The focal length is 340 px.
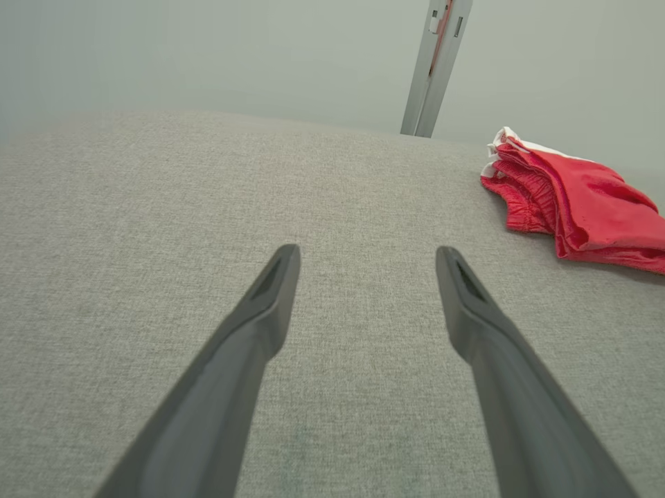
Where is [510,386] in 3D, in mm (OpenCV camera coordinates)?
(34, 27, 63)

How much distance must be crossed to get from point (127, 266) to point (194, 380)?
0.183 m

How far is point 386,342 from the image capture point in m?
0.195

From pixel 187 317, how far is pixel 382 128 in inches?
26.14

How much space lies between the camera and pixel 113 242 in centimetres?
23.0

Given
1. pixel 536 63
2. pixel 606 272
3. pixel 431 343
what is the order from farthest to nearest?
pixel 536 63 > pixel 606 272 > pixel 431 343

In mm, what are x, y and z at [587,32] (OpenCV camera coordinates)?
(515, -439, 609)

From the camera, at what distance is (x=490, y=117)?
72.8 centimetres

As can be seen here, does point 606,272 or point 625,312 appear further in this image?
point 606,272

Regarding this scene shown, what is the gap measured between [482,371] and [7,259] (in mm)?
275

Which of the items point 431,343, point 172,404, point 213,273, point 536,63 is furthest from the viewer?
point 536,63

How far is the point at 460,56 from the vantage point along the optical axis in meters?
0.649

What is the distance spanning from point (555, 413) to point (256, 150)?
0.339 m

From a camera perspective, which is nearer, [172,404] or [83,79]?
[172,404]

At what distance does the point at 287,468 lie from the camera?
15.1 centimetres

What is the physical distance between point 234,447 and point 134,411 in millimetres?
123

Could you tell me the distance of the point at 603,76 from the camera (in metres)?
0.660

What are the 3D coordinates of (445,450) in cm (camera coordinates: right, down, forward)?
(5.5, 9.8, 16.0)

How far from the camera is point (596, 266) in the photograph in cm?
25.7

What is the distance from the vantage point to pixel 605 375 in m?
0.192

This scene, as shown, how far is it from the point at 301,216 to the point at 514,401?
22.2cm

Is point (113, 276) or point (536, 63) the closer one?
point (113, 276)

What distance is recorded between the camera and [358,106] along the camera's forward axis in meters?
0.720
